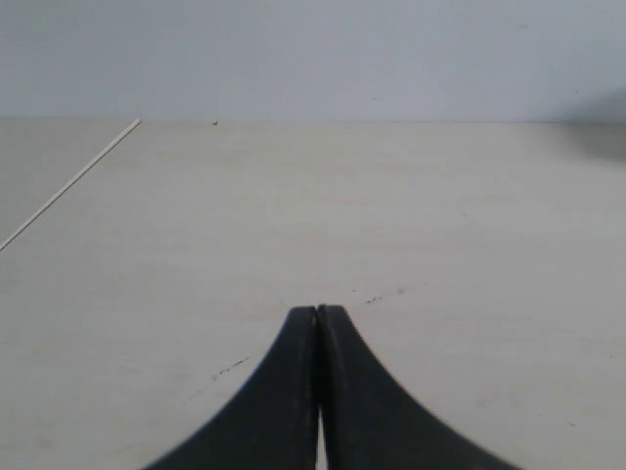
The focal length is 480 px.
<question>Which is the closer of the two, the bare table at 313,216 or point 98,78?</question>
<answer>The bare table at 313,216.</answer>
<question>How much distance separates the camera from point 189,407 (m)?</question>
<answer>About 0.311 m.</answer>
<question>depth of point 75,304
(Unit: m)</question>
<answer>About 0.399 m.</answer>
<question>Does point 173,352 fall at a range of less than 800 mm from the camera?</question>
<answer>Yes.</answer>
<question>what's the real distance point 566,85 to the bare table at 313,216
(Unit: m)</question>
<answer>About 0.364 m.</answer>
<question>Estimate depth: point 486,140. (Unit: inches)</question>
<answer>About 23.7 in.</answer>
